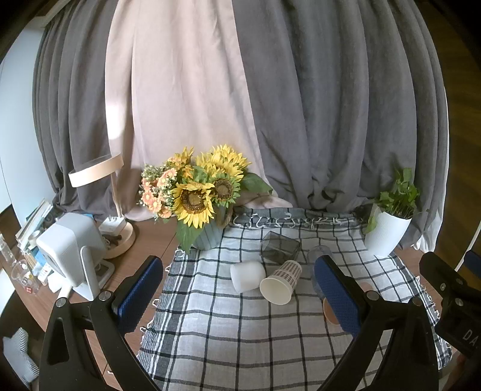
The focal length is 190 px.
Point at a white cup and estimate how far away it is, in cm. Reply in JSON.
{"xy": [247, 276], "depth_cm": 36.6}
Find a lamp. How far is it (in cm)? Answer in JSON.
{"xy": [119, 238], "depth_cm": 49.3}
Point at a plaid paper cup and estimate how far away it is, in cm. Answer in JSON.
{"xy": [280, 282], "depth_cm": 32.9}
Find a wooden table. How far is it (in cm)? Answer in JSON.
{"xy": [151, 238], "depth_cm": 55.9}
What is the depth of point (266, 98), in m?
0.444
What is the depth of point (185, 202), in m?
0.361
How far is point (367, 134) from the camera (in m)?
0.464
